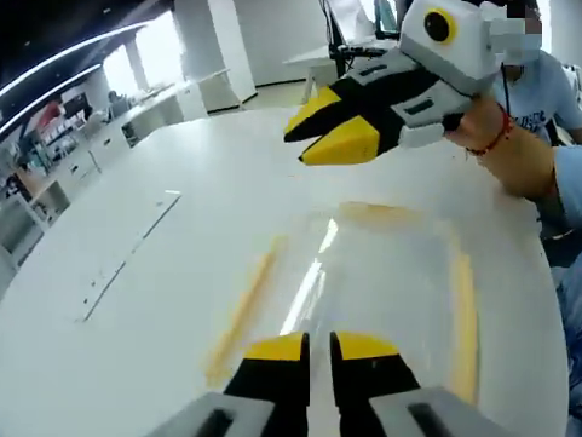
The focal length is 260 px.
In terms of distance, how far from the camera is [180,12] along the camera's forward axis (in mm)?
2987

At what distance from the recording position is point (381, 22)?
111.3 centimetres

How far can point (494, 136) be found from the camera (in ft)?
0.59

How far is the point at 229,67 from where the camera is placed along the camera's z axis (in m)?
3.60

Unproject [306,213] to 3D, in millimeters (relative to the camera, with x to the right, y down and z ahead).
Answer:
(20, -6, 332)

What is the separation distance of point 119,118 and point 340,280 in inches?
154.97

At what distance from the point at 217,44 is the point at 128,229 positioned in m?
4.11

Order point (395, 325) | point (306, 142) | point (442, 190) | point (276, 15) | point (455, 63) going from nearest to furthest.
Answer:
1. point (455, 63)
2. point (395, 325)
3. point (442, 190)
4. point (306, 142)
5. point (276, 15)

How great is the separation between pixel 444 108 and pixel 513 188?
225 millimetres

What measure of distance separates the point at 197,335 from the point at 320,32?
4673 millimetres

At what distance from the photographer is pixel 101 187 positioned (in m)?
0.67

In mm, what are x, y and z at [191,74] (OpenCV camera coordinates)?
(-1864, -2566, 3849)

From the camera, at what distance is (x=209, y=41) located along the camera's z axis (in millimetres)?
3290

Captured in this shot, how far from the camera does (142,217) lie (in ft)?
1.42

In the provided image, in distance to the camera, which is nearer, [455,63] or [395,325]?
[455,63]

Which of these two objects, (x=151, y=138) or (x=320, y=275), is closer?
(x=320, y=275)

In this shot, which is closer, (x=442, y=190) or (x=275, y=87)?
(x=442, y=190)

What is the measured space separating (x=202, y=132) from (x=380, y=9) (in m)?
1.27

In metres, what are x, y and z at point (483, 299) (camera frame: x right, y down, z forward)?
(0.177, 0.078, 0.179)

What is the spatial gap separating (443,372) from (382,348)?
0.429ft

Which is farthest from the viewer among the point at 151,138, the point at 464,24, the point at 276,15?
the point at 276,15

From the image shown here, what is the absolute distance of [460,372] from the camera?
0.14 m

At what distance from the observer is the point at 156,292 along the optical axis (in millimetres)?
287
